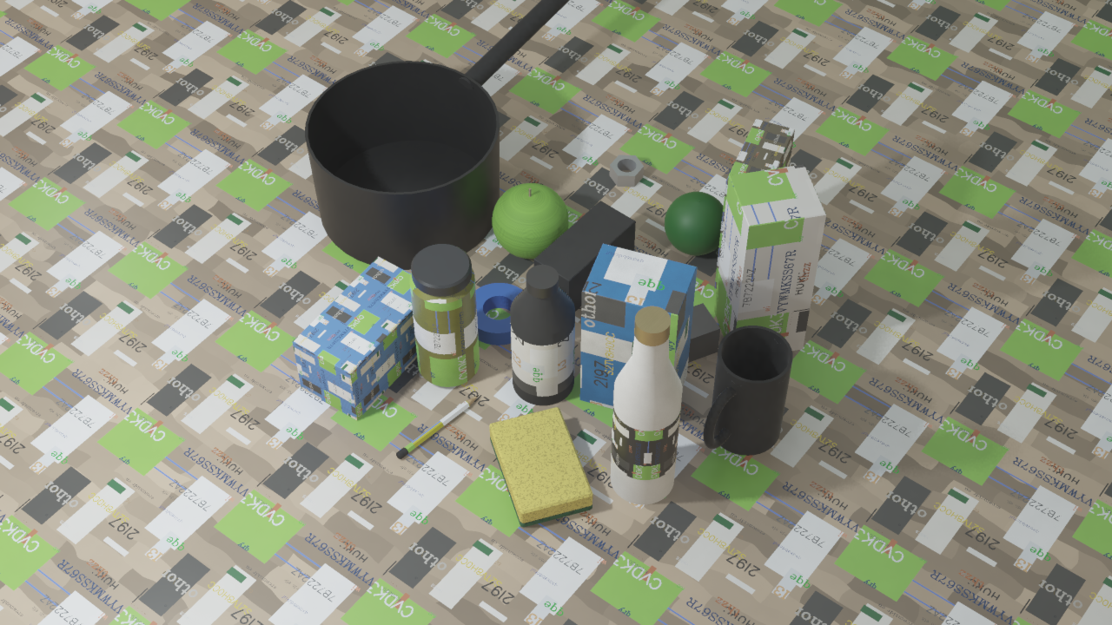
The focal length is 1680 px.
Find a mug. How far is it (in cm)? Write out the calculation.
Pixel: (746, 402)
Edge pixels: (737, 454), (760, 327)
Size in pixels = sqrt((760 - 737)**2 + (454 - 327)**2) = 129 px
Real size ~ 12.6 cm
Distance = focal length * real size / size in pixels = 1680 * 12.6 / 129 = 164.1 cm
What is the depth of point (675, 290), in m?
1.514
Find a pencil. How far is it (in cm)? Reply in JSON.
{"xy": [434, 428], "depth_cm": 160.6}
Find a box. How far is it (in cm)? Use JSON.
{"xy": [617, 308], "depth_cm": 151.5}
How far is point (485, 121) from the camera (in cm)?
178.7
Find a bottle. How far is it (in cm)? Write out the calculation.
Pixel: (646, 414)
Edge pixels: (614, 403), (680, 408)
Size in pixels = sqrt((680 - 614)**2 + (408 - 403)**2) = 66 px
Real size ~ 5.8 cm
Distance = focal length * real size / size in pixels = 1680 * 5.8 / 66 = 147.6 cm
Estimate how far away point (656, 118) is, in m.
1.898
